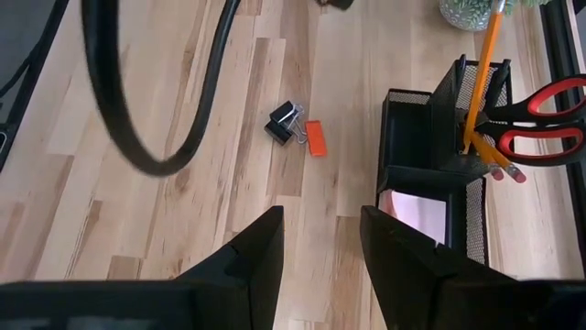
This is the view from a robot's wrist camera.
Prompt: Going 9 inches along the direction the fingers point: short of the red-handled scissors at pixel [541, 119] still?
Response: Nope

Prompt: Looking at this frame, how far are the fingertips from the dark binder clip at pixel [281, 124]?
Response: 11.3 inches

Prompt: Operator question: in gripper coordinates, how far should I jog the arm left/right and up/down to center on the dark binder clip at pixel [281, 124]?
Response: Left: 1.4 inches, then down: 1.1 inches

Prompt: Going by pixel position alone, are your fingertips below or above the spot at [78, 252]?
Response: Above

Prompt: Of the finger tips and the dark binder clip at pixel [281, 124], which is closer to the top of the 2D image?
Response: The dark binder clip at pixel [281, 124]

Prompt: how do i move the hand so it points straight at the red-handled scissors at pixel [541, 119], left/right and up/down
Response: Right: 7.4 inches, then up: 0.3 inches

